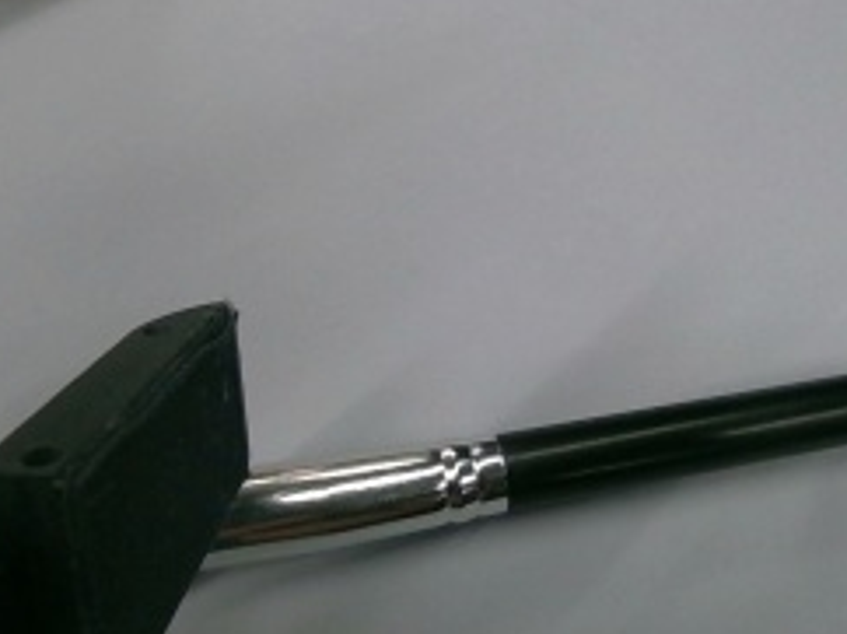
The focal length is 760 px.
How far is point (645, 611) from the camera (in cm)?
11.7
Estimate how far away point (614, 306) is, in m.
0.14
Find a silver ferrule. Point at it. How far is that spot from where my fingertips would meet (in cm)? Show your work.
Where the fingertips would meet: at (538, 347), depth ≈ 11.4 cm
Silver ferrule: at (306, 509), depth ≈ 11.3 cm
Ahead = object depth - fingertip depth = 11.3 - 11.4 = -0.1 cm
Right of the fingertips ≈ -3.4 cm
Down from the fingertips ≈ 2.4 cm
Straight-line distance = sqrt(ahead^2 + right^2 + down^2) = sqrt((-0.1)^2 + (-3.4)^2 + 2.4^2) = 4.2 cm
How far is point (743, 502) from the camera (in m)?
0.13
